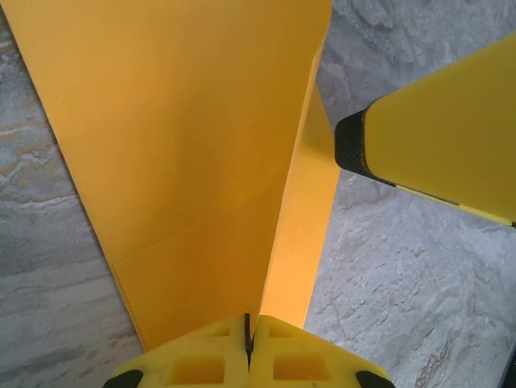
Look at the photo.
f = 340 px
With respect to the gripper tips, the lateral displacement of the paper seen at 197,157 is 15 millimetres left.
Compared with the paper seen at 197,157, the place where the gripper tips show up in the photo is lower.
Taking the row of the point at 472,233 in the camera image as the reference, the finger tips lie below it.
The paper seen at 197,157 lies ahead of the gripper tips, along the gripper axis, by 28 millimetres.
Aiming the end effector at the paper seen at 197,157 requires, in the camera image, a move up.
